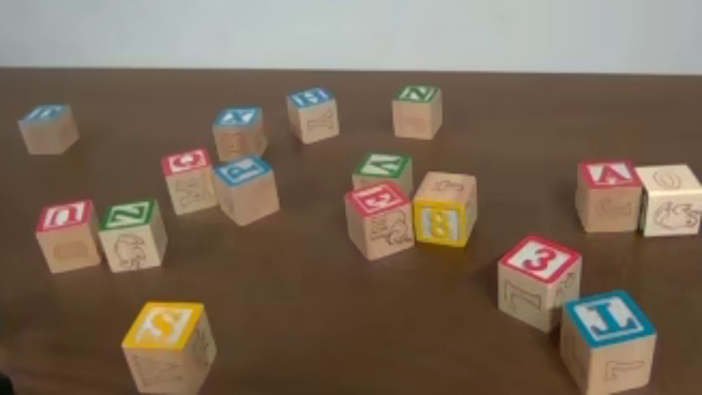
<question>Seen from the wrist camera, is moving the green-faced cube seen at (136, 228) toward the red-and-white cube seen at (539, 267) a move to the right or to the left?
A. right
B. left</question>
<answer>A</answer>
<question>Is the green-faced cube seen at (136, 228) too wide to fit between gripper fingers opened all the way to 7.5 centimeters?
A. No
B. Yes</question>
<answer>A</answer>
